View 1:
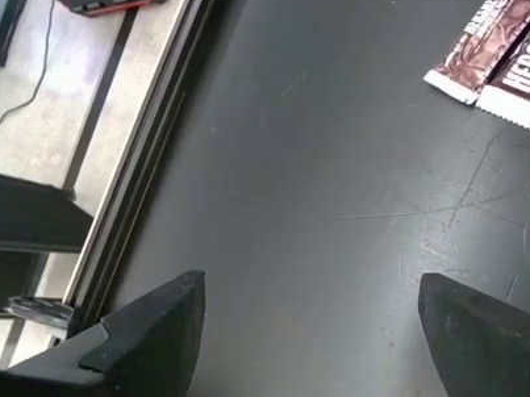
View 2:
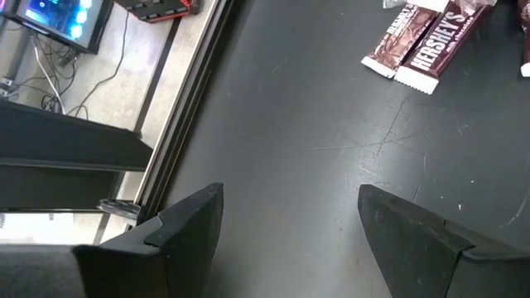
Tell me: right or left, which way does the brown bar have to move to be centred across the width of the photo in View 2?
left

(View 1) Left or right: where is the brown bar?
right

